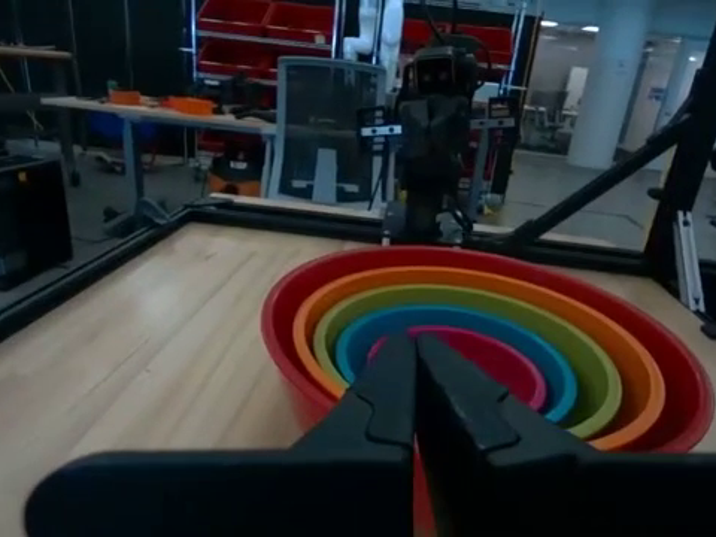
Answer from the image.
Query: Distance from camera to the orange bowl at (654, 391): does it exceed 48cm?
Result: no
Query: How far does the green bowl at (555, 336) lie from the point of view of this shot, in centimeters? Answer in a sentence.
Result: The green bowl at (555, 336) lies at roughly 34.4cm from the camera.
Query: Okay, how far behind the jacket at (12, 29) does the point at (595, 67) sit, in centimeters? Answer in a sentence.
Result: I can't spot any jacket.
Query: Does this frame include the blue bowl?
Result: yes
